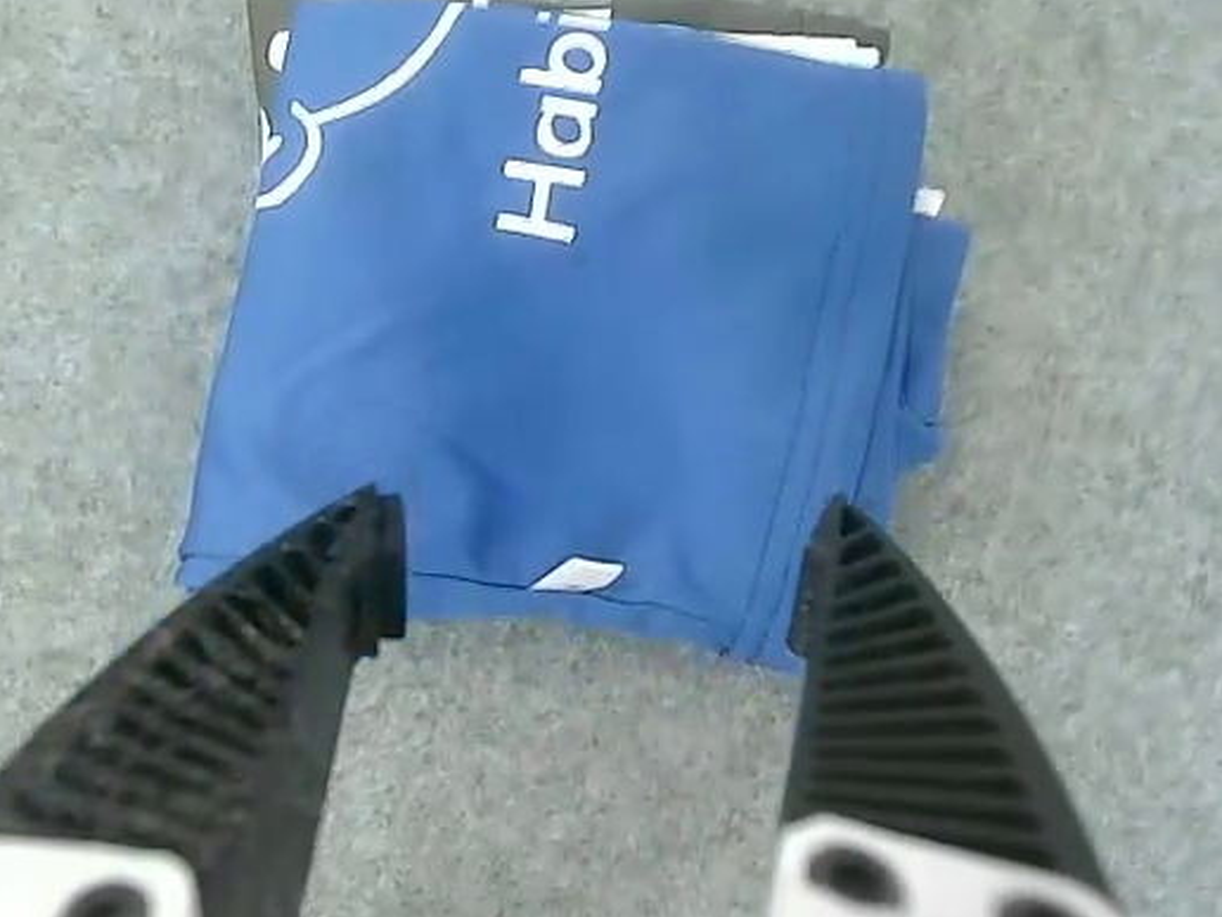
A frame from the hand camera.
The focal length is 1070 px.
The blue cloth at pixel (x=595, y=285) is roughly 16.7 centimetres across.
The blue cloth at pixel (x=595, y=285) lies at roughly 25.2 centimetres from the camera.
